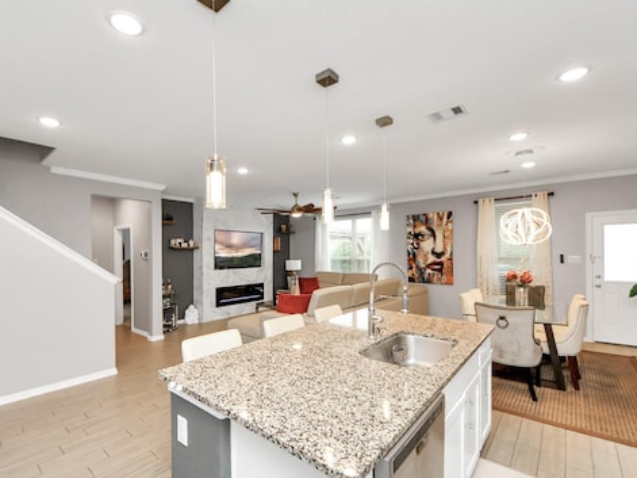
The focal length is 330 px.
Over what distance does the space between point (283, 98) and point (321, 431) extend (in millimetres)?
2150

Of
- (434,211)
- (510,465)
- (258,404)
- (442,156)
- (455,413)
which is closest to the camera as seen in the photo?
(258,404)

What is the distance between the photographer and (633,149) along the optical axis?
408 cm

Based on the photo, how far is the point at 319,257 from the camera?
835 centimetres

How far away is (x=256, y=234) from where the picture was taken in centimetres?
752

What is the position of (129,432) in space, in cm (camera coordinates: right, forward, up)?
(-152, 238, -154)

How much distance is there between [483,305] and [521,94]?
1793 mm

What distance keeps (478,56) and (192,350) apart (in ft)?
7.62

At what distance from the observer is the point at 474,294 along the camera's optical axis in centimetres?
429

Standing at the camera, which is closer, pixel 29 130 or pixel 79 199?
pixel 29 130

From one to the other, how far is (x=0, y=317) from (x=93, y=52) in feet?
8.83

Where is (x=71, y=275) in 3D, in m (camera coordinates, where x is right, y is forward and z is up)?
(-2.69, 3.24, -0.40)

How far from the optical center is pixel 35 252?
2988mm

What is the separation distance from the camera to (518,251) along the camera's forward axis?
18.9 ft

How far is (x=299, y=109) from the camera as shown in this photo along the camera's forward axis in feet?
8.43

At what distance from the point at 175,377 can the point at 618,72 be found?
3126 millimetres

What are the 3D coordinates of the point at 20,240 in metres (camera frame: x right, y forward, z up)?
(-2.92, 2.89, -0.02)

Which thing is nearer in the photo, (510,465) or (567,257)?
(510,465)

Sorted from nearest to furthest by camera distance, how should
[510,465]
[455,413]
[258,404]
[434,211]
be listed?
[258,404], [455,413], [510,465], [434,211]

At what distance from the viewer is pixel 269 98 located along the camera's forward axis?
238cm

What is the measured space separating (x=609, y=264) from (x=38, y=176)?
26.1 feet

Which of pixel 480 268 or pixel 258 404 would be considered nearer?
pixel 258 404

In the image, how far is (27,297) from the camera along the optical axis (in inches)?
115
